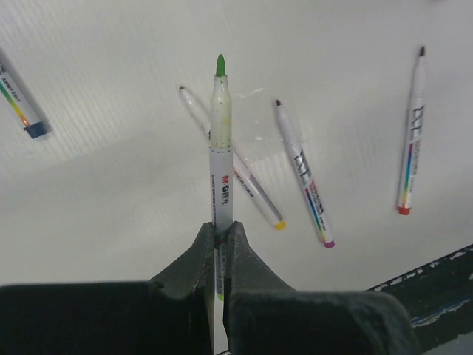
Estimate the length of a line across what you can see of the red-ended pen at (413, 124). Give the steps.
True size ≈ 13.6 cm
Opposite edges: (403, 214), (423, 45)
Size in the image = √((423 - 403)² + (214 - 45)²) = 170 px
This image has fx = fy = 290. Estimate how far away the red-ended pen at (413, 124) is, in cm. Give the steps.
Depth = focal length × true size / size in the image = 290 × 13.6 / 170 = 23.2 cm
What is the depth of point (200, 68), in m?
0.187
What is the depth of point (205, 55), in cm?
18.5
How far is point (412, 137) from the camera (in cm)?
22.8
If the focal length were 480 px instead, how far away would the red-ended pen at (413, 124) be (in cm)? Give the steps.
Depth = focal length × true size / size in the image = 480 × 13.6 / 170 = 38.4 cm
